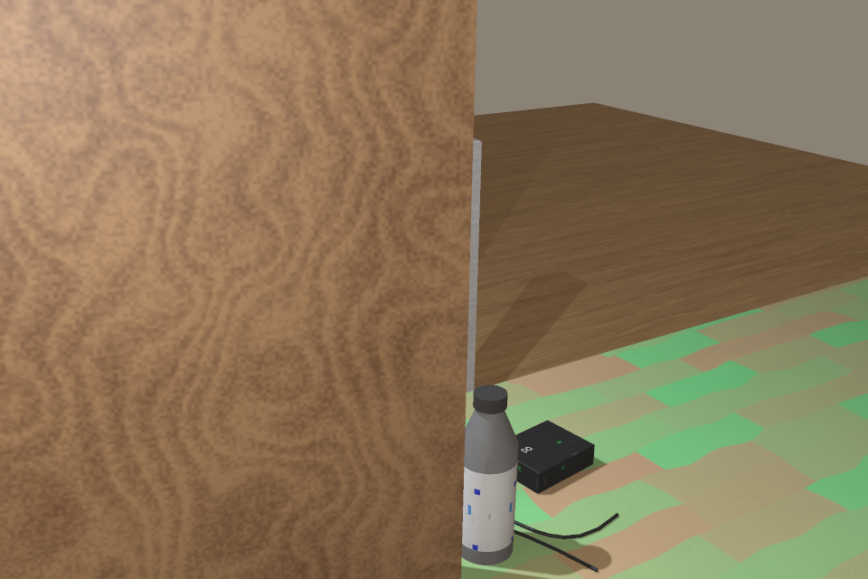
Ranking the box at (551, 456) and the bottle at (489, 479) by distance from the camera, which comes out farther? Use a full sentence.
Of the box at (551, 456) and the bottle at (489, 479), the one sitting further away is the box.

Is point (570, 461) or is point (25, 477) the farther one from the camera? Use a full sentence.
Seen from the camera, of point (570, 461) and point (25, 477) the further one is point (570, 461).

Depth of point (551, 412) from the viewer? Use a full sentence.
In this image, the depth of point (551, 412) is roughly 108.2 centimeters.

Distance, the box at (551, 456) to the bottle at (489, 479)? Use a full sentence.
A string stretched from the box at (551, 456) to the bottle at (489, 479) would measure 17.6 centimeters.

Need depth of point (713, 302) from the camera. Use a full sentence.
In this image, the depth of point (713, 302) is roughly 303.1 centimeters.

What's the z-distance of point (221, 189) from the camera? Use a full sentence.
Judging by eye, point (221, 189) is 37.2 centimeters from the camera.

